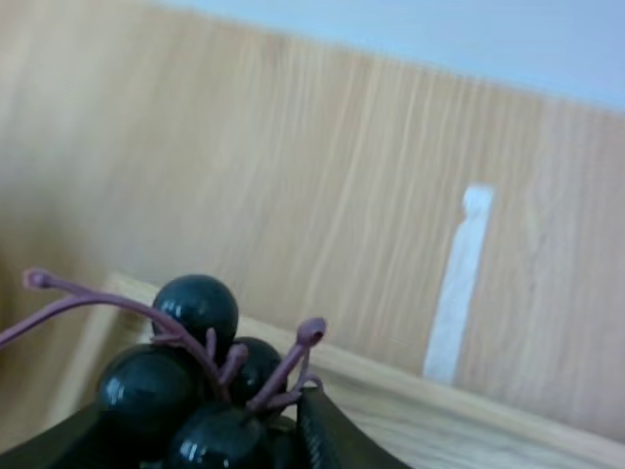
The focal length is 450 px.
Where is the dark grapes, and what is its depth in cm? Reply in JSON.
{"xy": [199, 306], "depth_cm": 11.1}
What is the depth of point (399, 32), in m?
0.217
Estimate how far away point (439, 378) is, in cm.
17.8
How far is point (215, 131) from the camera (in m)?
0.213
